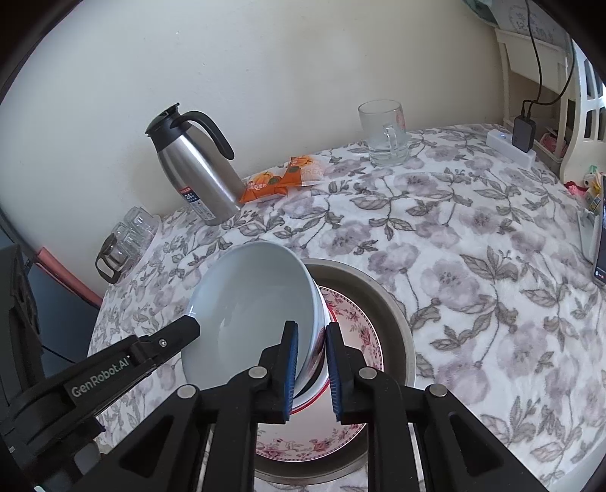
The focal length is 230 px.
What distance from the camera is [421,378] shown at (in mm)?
195

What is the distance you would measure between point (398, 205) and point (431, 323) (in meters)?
0.178

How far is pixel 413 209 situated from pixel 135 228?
693 mm

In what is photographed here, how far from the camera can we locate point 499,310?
19.2cm

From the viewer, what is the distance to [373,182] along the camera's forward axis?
1.198 ft

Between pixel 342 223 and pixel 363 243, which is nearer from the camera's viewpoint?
pixel 363 243

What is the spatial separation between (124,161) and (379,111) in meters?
0.698

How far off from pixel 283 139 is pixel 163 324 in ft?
1.612

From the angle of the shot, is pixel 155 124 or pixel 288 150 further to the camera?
pixel 288 150

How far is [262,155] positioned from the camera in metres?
0.536

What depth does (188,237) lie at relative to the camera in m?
0.503

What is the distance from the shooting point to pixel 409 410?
0.063m

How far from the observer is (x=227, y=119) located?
44.7cm

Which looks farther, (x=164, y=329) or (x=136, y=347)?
(x=164, y=329)

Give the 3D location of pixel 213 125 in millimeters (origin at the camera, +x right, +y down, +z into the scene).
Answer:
(-164, -246, 326)

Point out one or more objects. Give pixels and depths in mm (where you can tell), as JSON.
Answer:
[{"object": "round metal basin", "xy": [386, 303], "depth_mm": 198}, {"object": "phone", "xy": [600, 246]}, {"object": "glass mug", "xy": [386, 132]}, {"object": "pale blue bowl", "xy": [254, 303], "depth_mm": 164}, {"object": "steel thermos jug", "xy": [197, 178], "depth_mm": 391}, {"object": "floral plate", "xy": [364, 341], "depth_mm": 202}]

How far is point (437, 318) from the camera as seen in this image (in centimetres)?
22.2

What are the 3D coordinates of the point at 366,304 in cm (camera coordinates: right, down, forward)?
(5.6, 3.6, 21.2)
